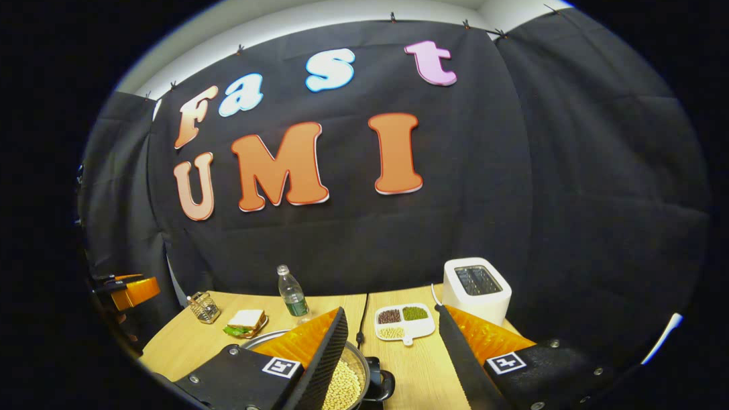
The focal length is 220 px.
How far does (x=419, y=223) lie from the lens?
0.672 meters

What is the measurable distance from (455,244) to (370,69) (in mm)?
737

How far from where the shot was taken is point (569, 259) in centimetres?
48.4

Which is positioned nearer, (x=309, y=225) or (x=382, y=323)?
(x=382, y=323)

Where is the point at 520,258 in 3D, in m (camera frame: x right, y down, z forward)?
(0.645, 0.247, 0.702)

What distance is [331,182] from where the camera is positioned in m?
0.642

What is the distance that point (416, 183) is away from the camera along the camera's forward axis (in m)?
0.644

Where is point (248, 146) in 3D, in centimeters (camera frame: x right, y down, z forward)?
(-38.6, -21.9, 61.1)

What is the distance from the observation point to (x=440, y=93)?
590 millimetres

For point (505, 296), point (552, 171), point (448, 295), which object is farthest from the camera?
point (552, 171)

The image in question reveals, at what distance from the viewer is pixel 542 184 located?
595 mm

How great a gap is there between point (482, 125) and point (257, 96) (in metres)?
0.783

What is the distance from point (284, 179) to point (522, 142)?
0.853 m

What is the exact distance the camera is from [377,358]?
1.068 ft

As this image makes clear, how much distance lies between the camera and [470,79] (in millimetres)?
579

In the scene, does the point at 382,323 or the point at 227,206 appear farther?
the point at 227,206

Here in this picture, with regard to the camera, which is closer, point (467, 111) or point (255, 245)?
point (467, 111)

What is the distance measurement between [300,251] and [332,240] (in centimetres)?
12.6

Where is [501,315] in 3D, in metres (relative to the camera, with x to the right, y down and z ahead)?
(0.281, 0.261, 0.325)

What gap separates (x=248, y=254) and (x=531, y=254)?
3.645ft

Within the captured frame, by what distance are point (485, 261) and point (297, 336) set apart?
0.524m

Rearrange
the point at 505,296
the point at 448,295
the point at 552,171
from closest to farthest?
the point at 505,296
the point at 448,295
the point at 552,171

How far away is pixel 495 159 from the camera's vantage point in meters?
0.628
